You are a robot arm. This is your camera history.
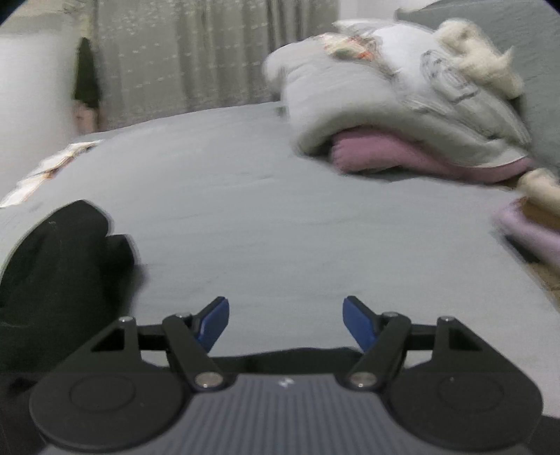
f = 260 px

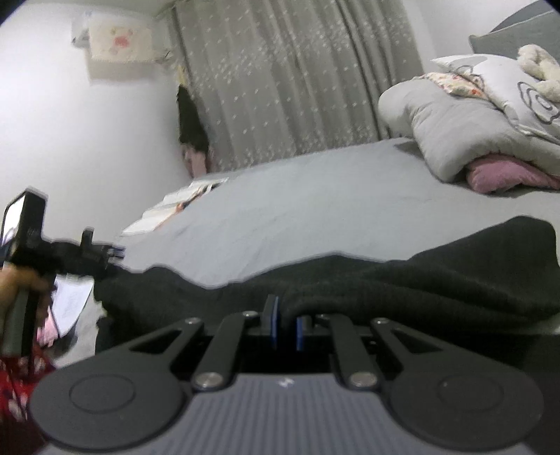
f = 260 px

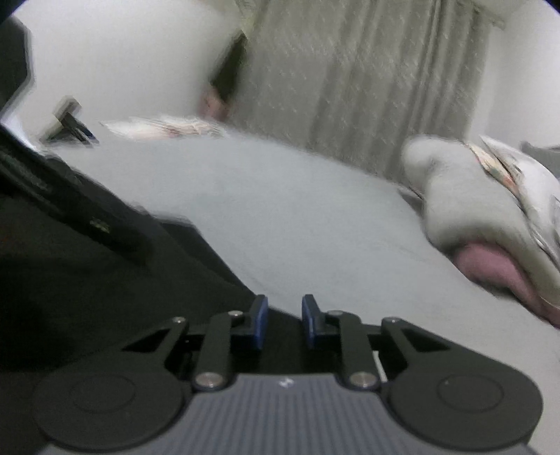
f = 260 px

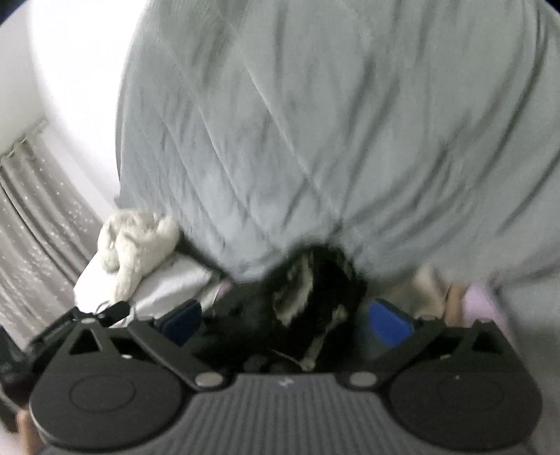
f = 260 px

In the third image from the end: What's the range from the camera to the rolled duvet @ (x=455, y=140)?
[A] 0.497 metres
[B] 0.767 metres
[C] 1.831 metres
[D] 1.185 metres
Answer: A
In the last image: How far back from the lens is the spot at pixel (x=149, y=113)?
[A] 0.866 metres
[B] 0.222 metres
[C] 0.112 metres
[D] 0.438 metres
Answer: D
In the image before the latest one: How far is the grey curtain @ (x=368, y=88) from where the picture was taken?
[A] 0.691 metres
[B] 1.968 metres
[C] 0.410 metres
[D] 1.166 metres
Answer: B
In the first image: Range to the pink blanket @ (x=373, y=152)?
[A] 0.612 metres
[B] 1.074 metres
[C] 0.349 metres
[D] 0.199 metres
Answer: C
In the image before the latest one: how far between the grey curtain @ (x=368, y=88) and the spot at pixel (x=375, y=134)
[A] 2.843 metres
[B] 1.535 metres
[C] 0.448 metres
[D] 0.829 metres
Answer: C
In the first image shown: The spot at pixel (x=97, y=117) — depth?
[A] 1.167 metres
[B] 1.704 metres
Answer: B
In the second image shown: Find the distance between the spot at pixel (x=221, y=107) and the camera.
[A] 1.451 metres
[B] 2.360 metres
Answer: B
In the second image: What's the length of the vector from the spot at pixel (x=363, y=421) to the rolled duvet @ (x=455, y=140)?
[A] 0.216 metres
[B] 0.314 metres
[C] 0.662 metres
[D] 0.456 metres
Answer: C
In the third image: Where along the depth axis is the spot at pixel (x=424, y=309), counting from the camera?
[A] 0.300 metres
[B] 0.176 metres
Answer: A
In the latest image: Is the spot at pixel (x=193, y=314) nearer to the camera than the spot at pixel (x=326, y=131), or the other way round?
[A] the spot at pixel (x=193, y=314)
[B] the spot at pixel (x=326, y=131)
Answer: A
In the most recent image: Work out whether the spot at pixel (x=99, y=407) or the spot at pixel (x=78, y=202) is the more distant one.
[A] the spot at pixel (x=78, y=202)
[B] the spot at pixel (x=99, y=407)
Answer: A
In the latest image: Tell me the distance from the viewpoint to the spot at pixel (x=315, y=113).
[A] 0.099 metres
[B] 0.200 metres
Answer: B
